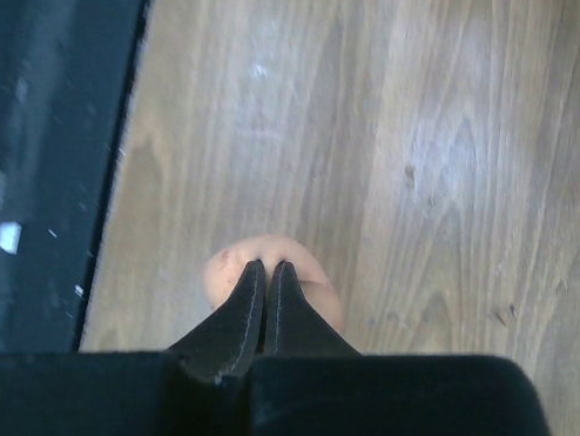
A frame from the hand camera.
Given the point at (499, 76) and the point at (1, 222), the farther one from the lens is the point at (1, 222).
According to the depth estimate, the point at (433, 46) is 9.5 in from the camera.
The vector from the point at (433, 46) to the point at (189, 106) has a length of 5.4 in.
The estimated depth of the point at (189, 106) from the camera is 10.2 in.
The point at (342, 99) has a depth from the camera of 9.7 in.
